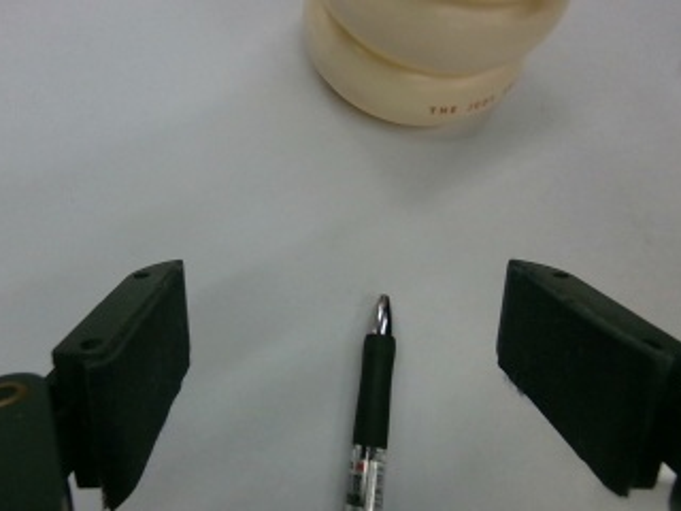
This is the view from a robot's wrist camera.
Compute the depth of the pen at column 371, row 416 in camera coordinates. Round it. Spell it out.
fifteen centimetres
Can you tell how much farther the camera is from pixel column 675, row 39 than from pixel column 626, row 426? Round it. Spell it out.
twenty centimetres
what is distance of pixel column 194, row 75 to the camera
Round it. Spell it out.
twenty-one centimetres
